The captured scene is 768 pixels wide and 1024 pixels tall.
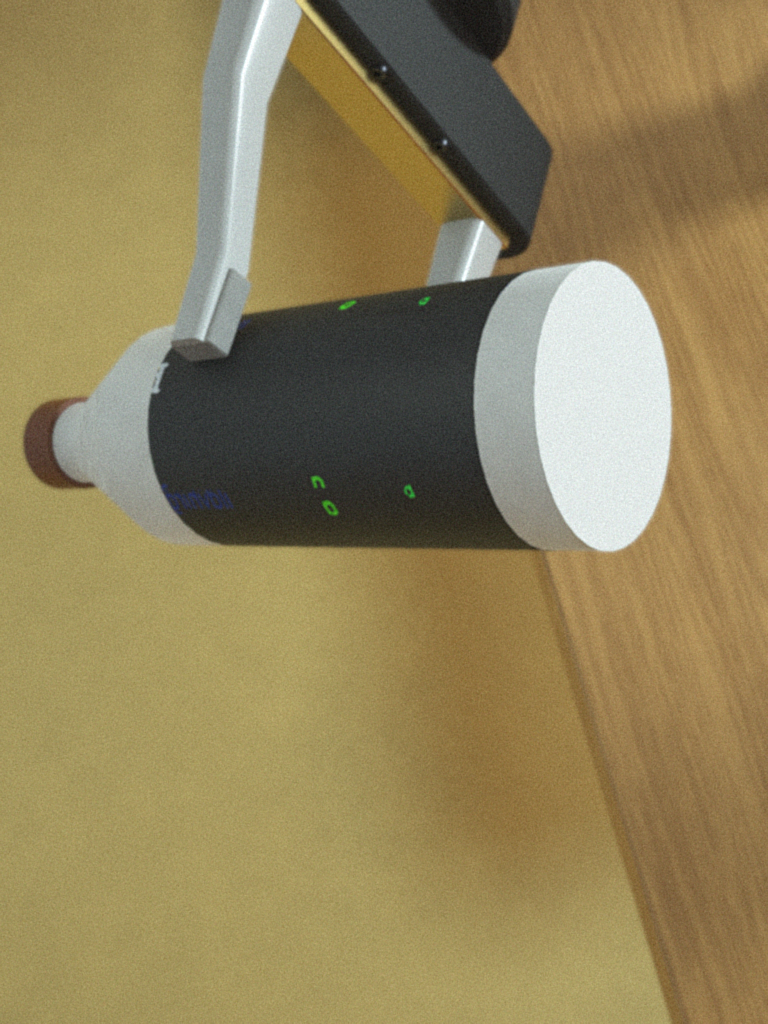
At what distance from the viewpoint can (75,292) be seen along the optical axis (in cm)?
162.7

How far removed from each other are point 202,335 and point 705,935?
385 millimetres

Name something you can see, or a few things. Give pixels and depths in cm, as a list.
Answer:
- bottle (388,422): 27.3 cm

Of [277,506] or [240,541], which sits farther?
[240,541]

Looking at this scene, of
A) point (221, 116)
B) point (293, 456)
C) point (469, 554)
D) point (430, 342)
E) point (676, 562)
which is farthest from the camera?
point (469, 554)

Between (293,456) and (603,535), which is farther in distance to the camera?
(293,456)

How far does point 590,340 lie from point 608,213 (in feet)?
1.339

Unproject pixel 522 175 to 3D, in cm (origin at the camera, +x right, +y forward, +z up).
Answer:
(4.7, 41.1, 11.5)

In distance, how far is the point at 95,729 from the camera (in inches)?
57.28

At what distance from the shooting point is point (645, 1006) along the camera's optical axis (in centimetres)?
136.5

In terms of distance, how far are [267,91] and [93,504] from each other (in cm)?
126.8

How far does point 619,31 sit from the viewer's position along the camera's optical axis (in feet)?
2.245

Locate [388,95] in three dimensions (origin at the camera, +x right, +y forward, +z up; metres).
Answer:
(0.001, 0.361, 0.125)

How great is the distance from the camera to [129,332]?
161.0 centimetres

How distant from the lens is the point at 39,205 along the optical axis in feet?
5.466

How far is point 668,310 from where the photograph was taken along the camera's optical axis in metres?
0.633

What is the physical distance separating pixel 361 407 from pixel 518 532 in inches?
1.81

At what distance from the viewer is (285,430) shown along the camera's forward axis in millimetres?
292
